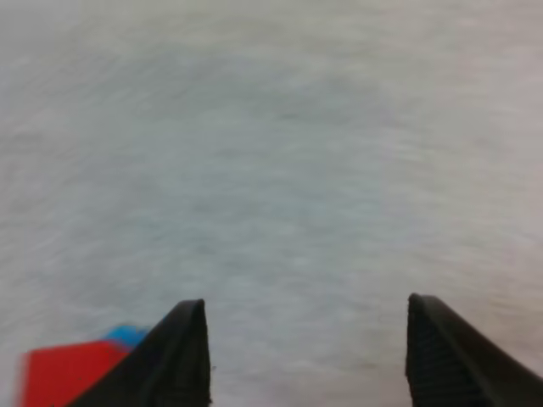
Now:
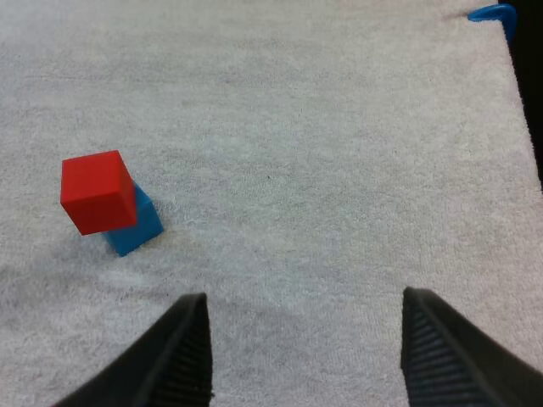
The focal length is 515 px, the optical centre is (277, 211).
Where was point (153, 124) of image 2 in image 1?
[170, 181]
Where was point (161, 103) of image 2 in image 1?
[183, 140]
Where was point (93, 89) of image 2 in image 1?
[85, 102]
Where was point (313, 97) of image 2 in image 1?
[410, 154]
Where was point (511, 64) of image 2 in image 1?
out of view
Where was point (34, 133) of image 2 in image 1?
out of view
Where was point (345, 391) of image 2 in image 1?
out of view
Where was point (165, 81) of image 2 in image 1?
[189, 97]
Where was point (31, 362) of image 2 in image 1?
out of view
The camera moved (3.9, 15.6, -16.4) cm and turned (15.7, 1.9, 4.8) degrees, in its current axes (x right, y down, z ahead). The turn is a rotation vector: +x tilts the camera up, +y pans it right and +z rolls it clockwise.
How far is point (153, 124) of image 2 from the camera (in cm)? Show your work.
Match in image 1: (170, 181)
Lens distortion: small
Without the rotation = (170, 181) rotated by (-15.7, -1.9, -4.8) degrees = (153, 334)
Disparity in y = 334 − 124 = 210 px
Pixels from centre = 334 − 211 = 123 px
Depth = (focal length × move down − pixels from centre × move ahead) / disparity = (515 × 15.6 − 123 × (-16.4)) / 210 = (8034 − (-2017.2)) / 210 = 10051.2 / 210 = 47.9 cm
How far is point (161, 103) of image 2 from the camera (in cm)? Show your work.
Match in image 1: (183, 140)
Lens distortion: small
Without the rotation = (183, 140) rotated by (-15.7, -1.9, -4.8) degrees = (165, 291)
Disparity in y = 291 − 103 = 188 px
Pixels from centre = 291 − 211 = 80 px
Depth = (focal length × move down − pixels from centre × move ahead) / disparity = (515 × 15.6 − 80 × (-16.4)) / 188 = (8034 − (-1312)) / 188 = 9346 / 188 = 49.7 cm
